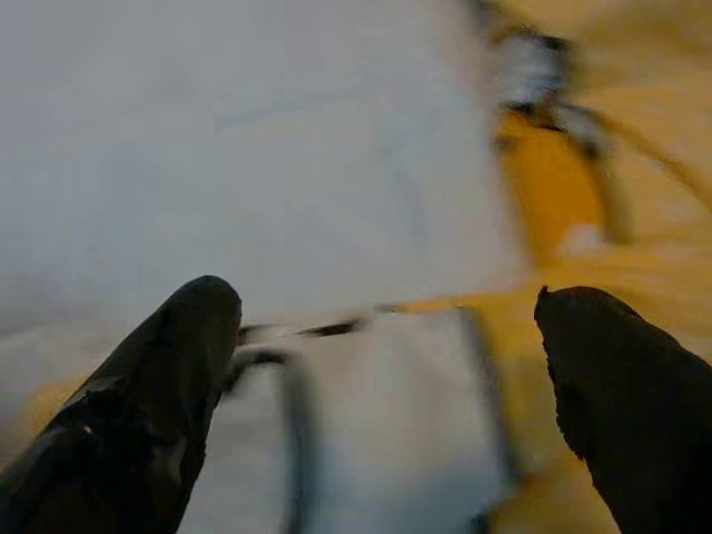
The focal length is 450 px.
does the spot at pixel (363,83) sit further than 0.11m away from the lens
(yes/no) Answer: yes
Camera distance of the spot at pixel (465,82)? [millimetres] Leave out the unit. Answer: 239
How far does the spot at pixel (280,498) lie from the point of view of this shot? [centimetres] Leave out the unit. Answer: 15
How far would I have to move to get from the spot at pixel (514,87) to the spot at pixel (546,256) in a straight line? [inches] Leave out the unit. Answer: 4
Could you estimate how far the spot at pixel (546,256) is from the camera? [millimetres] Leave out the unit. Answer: 189
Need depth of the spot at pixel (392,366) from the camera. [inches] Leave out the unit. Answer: 6
